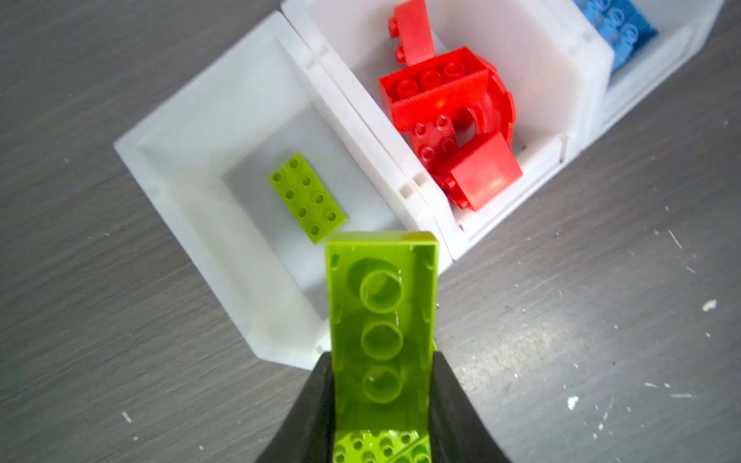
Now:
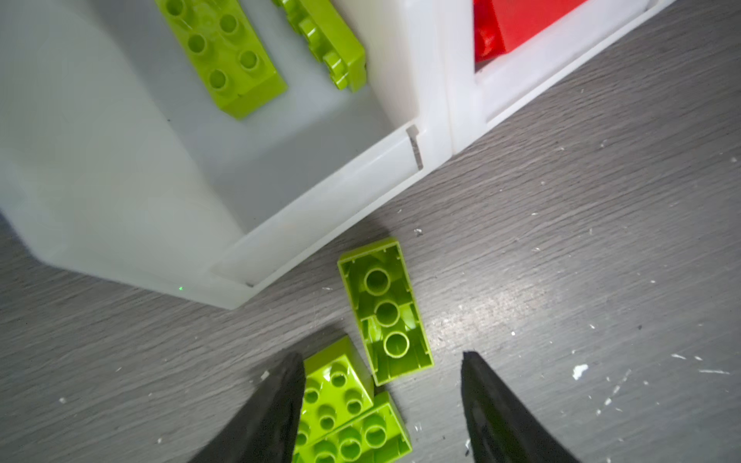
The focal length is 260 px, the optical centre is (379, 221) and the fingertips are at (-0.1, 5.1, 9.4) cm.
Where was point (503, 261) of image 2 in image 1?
[500, 321]
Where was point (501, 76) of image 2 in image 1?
[474, 219]
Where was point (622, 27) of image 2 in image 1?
[548, 173]
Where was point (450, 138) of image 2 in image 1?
[449, 254]
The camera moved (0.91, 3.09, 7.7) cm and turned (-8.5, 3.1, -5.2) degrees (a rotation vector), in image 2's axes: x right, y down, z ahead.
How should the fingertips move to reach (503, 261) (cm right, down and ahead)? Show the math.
Same point in image 1: (500, 321)
Lens distortion: small
With the camera's turn undone = (500, 321) rotated by (8.5, -3.1, 5.2) degrees = (471, 286)
Shift in x = 471 - 503 = -32 px
Pixels from centre = 471 - 379 = 92 px
Depth = (focal length * move right - pixels from centre * move ahead) / shift = (260 * 0.91 - 92 * 7.7) / (-32) = (236.6 - 708.4) / (-32) = -471.8 / (-32) = 14.7 cm
Right of the camera = (x - centre x) * depth / focal length = (503 - 379) * 14.7 / 260 = 7.0 cm
Down from the camera = (y - centre y) * depth / focal length = (261 - 221) * 14.7 / 260 = 2.3 cm
Offset = (right, down, depth) - fingertips = (7.0, 2.3, 14.7) - (-0.1, 5.1, 9.4) = (7.1, -2.8, 5.3) cm
If I closed now, would that point be between the fingertips? no
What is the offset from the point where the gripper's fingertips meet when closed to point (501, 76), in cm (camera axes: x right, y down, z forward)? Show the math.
Same point in image 1: (474, 219)
Lens distortion: small, but non-square pixels can throw off triangulation
Depth ≈ 9.9 cm
Right of the camera ≈ 4.7 cm
Down from the camera ≈ -5.2 cm
Offset = (right, down, depth) - fingertips = (4.7, -5.2, 9.9) - (-0.1, 5.1, 9.4) = (4.8, -10.3, 0.5) cm
If I closed now, would that point be between the fingertips? no
